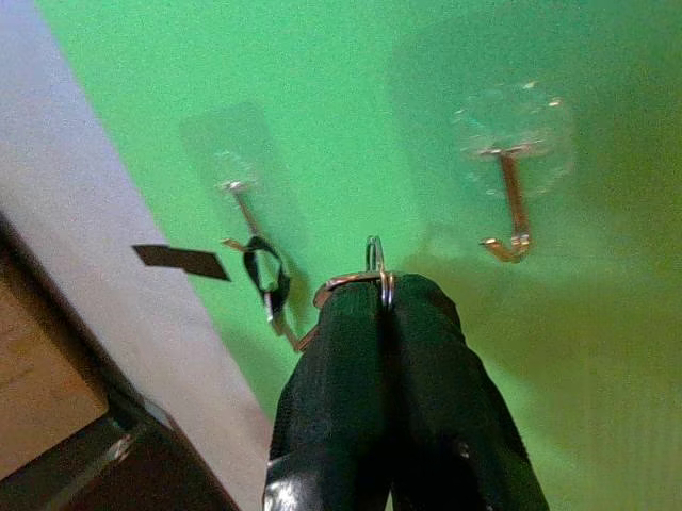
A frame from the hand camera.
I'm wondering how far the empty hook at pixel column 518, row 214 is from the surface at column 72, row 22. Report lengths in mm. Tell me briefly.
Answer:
It comes to 190 mm.
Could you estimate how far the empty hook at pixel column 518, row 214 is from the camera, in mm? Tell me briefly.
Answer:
That's 97 mm.
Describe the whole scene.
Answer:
A dark two-fingered gripper reaches up from the bottom of the view and has a metal ring at its tips. Behind it is a bright green surface with two metal hooks on clear adhesive backings, and a dark looped item hangs at the left one. A pale strip runs down the left side, with a brown surface and dark areas in the lower left corner.
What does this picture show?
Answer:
It shows a dark gripper with a metal ring at its fingertips in front of a green surface with two stick-on metal hooks.
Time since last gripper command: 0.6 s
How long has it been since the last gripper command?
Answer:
It has been 0.6 s since the last gripper command.
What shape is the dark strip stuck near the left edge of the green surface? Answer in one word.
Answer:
Rectangular
